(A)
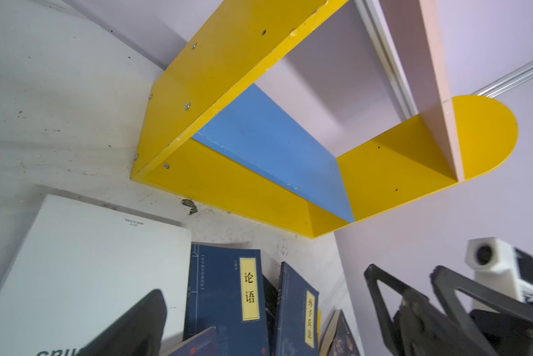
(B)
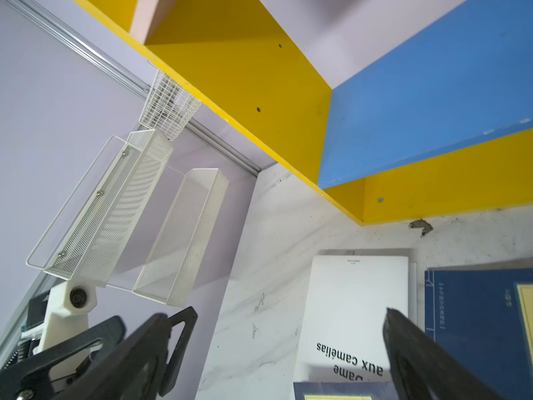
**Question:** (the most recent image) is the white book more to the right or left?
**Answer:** right

